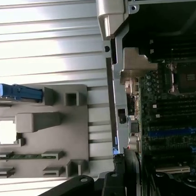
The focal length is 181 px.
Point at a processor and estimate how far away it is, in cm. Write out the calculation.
Location: (7, 133)
Edges: (5, 120), (5, 144)
Span in the image = 144 - 120 = 24 px
Physical span ≈ 5.2 cm
Depth = focal length * physical span / span in the image = 181 * 5.2 / 24 = 39.2 cm
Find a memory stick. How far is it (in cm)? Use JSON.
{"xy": [25, 156], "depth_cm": 38.4}
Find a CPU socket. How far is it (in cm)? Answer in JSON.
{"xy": [187, 77], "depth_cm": 38.9}
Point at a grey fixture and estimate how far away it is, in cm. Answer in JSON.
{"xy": [75, 134], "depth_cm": 40.4}
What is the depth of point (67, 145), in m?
0.40
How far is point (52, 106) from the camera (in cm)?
40.3
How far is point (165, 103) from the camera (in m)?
0.39
